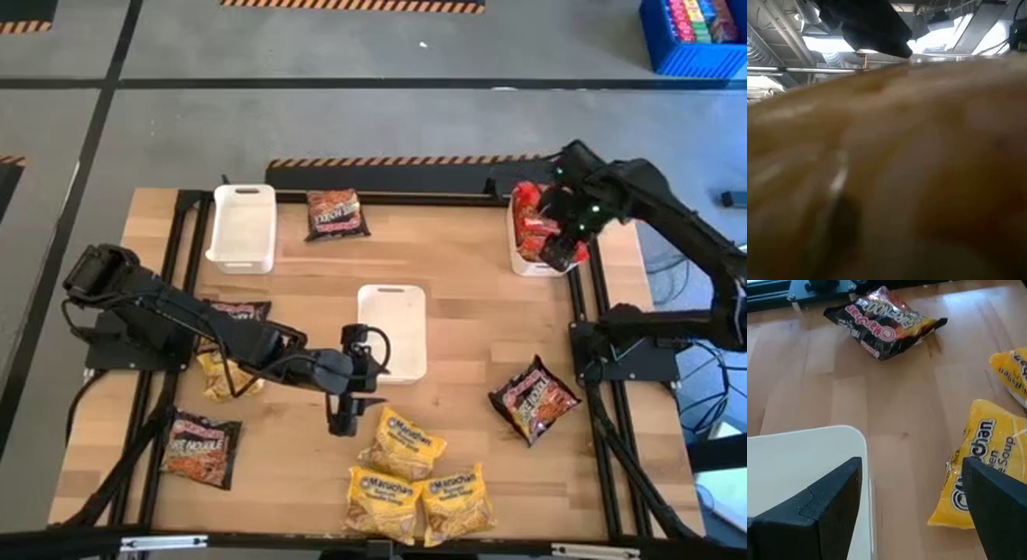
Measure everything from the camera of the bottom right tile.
How do pixel (837, 445) and pixel (997, 321) compare, which is closer to the camera? pixel (837, 445)
How do pixel (800, 496) and pixel (912, 307) compare, which is closer to the camera? pixel (800, 496)
How do pixel (899, 422) and pixel (976, 350) compare, which is closer to the camera? pixel (899, 422)
need distance pixel (858, 421) to pixel (837, 445)
(Unit: millimetres) Digits only. 83
How far is pixel (858, 421) from where the picture was taken? (Unit: millimetres) Digits only. 317
